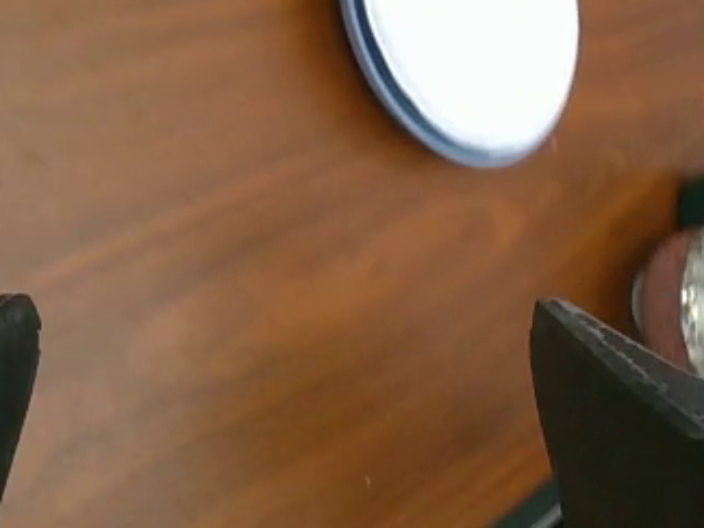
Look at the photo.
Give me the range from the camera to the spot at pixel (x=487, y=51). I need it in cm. 47.9
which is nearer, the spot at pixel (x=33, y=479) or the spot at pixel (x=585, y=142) spot at pixel (x=33, y=479)
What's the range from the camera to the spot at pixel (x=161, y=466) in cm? 38.5
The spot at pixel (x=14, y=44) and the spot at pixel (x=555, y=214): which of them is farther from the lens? spot at pixel (x=555, y=214)
